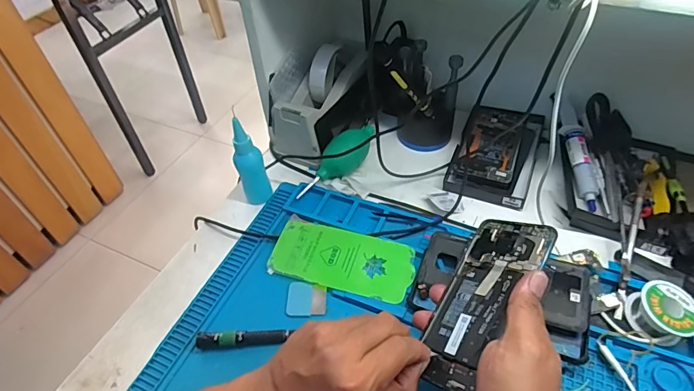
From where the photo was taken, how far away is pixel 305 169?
0.601 meters

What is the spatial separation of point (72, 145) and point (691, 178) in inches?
64.06

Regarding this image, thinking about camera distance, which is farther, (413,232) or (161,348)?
(413,232)

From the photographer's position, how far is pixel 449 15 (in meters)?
0.592

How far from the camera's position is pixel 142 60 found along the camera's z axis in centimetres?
181.8

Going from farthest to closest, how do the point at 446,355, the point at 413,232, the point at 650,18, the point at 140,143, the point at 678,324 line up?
the point at 140,143 → the point at 650,18 → the point at 413,232 → the point at 678,324 → the point at 446,355

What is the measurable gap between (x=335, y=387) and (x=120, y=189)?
1.614 m

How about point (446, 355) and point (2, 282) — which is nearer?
point (446, 355)

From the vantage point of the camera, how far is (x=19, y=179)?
4.213 feet

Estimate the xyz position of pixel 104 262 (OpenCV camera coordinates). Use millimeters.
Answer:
(-813, 224, 1446)

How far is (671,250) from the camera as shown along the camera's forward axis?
1.577 ft

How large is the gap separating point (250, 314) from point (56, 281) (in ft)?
4.339

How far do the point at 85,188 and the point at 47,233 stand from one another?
0.189 m

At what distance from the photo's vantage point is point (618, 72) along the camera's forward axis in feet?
2.251

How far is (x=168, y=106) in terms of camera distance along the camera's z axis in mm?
1916

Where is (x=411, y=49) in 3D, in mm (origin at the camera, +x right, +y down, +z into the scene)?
(84, -190, 563)

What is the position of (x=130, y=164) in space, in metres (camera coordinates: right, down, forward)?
(-0.832, -0.117, 1.653)

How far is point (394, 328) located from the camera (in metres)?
0.328

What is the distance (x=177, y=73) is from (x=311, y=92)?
150.2 centimetres

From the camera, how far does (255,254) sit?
50.5 centimetres

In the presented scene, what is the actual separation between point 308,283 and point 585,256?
299mm

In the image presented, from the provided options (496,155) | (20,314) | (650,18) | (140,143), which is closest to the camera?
(496,155)
